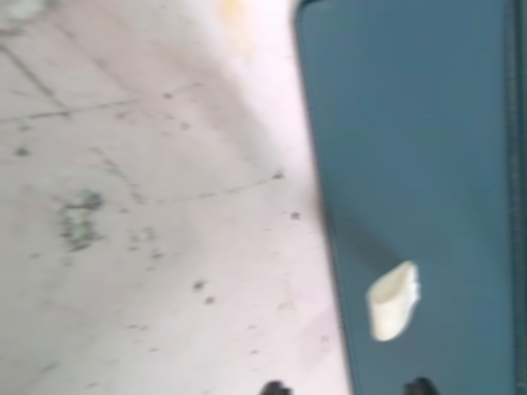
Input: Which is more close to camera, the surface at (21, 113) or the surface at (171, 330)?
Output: the surface at (21, 113)
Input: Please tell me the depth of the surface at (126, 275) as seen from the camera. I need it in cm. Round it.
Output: roughly 11 centimetres
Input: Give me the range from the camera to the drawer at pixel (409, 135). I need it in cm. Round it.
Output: roughly 11 centimetres
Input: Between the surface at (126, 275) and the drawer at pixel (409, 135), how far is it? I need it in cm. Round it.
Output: roughly 8 centimetres
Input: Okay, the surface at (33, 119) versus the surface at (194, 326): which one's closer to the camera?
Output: the surface at (33, 119)
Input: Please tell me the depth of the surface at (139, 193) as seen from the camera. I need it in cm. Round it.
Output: roughly 11 centimetres
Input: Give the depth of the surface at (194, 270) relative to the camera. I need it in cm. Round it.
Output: roughly 13 centimetres
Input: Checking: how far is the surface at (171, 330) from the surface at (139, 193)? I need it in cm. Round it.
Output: roughly 4 centimetres
